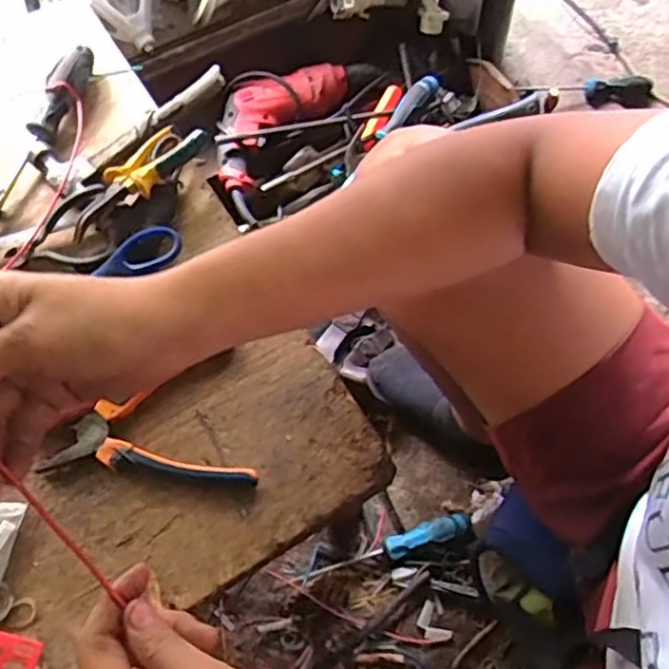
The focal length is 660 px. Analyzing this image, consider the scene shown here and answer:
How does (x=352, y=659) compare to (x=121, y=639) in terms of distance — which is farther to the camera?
(x=352, y=659)

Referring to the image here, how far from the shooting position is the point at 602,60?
1116mm

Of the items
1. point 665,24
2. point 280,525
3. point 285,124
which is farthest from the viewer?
point 665,24

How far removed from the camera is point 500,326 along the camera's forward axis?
46.5cm

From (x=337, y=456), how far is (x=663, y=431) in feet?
0.809

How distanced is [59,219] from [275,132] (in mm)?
362

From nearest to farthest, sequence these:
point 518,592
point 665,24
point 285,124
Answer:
1. point 518,592
2. point 285,124
3. point 665,24

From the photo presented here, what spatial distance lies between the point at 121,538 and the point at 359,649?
37.8 centimetres

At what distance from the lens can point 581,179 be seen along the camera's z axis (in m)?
0.367

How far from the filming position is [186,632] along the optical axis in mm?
334

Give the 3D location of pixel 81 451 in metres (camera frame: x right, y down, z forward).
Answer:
(-0.207, 0.096, 0.540)

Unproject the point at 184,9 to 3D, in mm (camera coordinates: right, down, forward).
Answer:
(-216, -467, 953)

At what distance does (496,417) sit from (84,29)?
2.046 ft

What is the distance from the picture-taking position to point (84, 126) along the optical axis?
0.674 metres

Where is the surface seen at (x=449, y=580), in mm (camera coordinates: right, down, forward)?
(138, 297, 800)

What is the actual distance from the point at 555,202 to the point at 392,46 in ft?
2.211

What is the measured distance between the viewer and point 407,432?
0.879m

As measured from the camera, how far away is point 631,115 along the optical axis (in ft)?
1.154

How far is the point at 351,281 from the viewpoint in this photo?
352 millimetres

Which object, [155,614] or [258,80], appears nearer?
[155,614]

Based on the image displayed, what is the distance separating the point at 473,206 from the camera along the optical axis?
0.366m

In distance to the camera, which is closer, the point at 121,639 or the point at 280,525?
the point at 121,639

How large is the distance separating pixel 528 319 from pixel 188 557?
316mm
